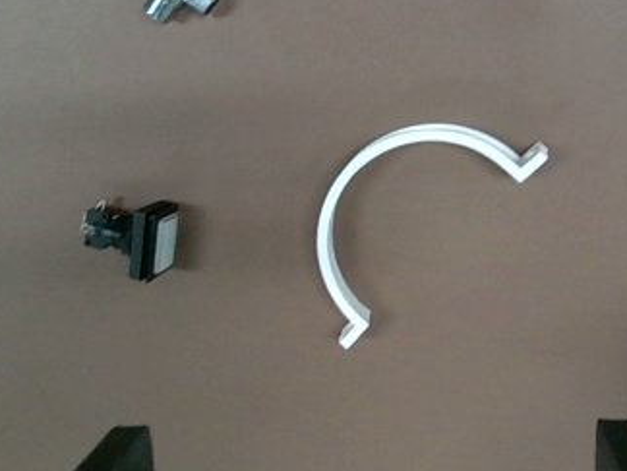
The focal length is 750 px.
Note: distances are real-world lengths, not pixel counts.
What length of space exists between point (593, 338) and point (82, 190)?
0.383 meters

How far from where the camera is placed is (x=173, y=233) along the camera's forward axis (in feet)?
1.807

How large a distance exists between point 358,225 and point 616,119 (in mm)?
194

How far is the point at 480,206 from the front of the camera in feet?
1.699

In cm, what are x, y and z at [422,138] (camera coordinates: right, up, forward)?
(7.4, 6.6, 50.1)

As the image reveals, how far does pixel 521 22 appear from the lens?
0.473 meters

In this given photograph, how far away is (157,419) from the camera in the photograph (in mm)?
610

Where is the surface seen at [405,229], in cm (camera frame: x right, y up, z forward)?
(6.6, 0.4, 53.2)

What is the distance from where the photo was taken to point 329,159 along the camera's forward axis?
524mm

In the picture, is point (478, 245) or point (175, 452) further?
point (175, 452)

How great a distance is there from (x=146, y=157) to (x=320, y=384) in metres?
0.209

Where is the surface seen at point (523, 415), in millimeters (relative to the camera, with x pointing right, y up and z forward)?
(158, -135, 563)

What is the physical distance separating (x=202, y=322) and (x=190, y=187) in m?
0.103

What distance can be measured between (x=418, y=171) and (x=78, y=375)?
30.2 centimetres

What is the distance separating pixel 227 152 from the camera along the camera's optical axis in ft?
1.755

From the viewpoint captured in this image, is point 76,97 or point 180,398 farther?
point 180,398

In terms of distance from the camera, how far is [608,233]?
50.9 centimetres

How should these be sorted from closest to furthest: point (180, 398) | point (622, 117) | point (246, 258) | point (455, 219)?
point (622, 117) < point (455, 219) < point (246, 258) < point (180, 398)

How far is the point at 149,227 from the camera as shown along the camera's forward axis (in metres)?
0.530

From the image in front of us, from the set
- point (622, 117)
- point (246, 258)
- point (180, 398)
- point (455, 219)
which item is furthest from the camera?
point (180, 398)

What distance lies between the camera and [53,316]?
597 mm

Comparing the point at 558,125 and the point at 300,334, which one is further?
the point at 300,334

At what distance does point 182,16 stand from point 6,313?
26.1 cm
